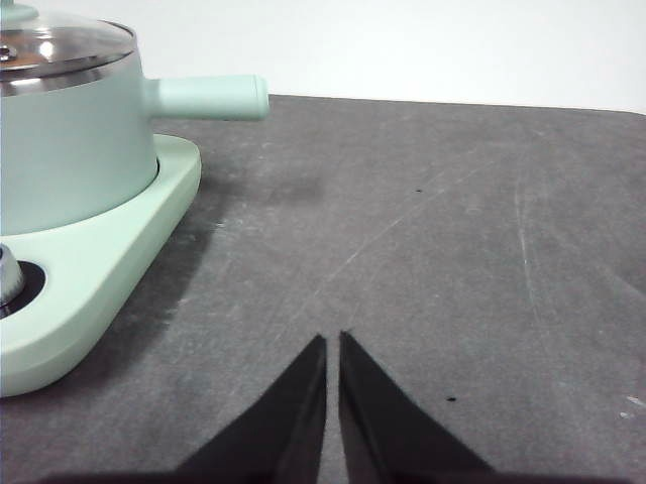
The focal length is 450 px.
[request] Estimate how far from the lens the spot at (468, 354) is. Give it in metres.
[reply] about 0.276 m
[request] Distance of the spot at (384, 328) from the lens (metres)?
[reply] about 0.292 m
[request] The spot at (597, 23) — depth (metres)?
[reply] about 0.624 m
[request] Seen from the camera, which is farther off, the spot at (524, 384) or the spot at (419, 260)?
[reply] the spot at (419, 260)
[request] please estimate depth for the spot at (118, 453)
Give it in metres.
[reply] about 0.217 m
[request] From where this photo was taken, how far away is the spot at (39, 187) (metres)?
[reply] about 0.260 m
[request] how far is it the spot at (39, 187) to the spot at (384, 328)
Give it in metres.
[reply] about 0.220 m
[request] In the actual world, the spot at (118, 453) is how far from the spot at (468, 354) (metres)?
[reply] about 0.196 m
